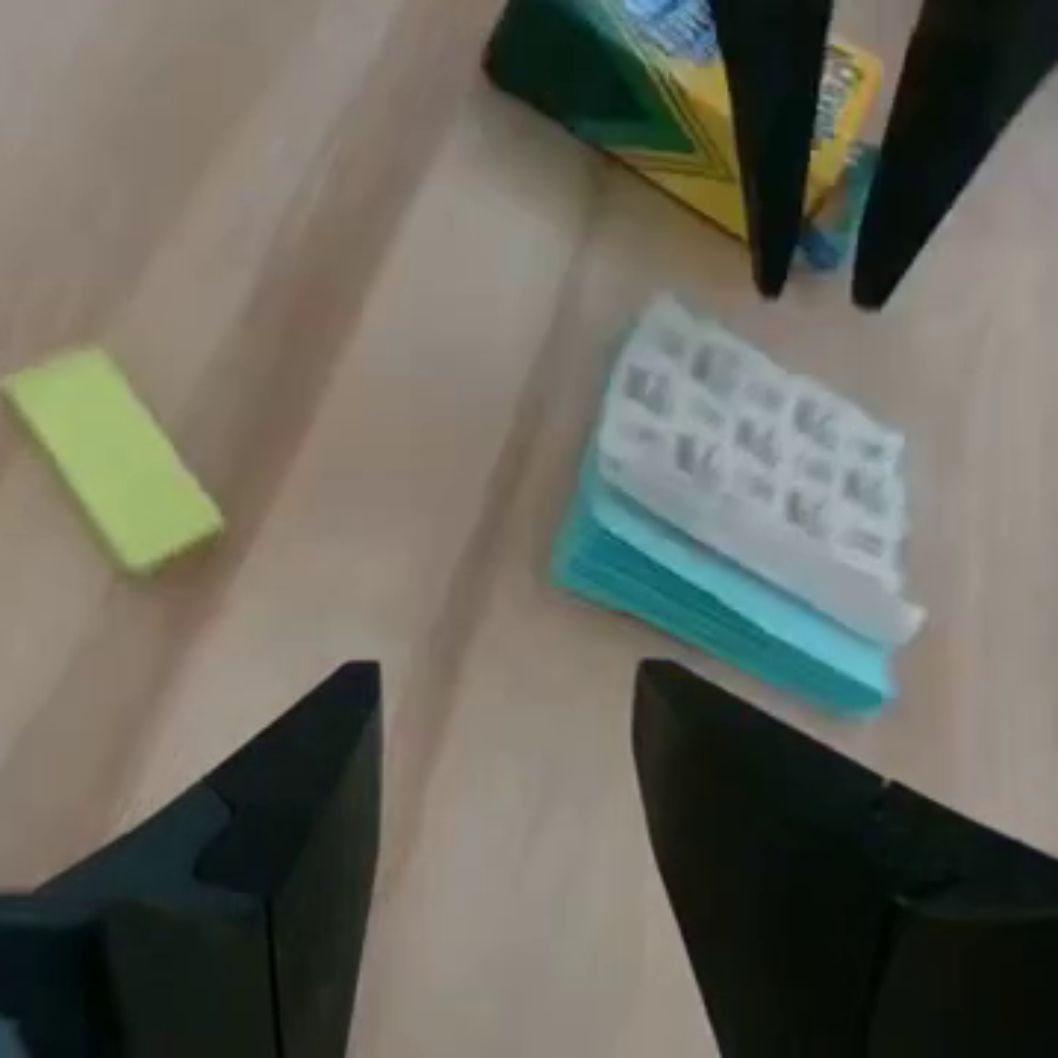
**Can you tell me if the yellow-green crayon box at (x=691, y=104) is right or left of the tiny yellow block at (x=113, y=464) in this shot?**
right

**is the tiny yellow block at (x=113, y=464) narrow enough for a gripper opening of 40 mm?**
yes

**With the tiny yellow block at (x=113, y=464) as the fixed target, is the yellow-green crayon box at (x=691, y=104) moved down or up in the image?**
down

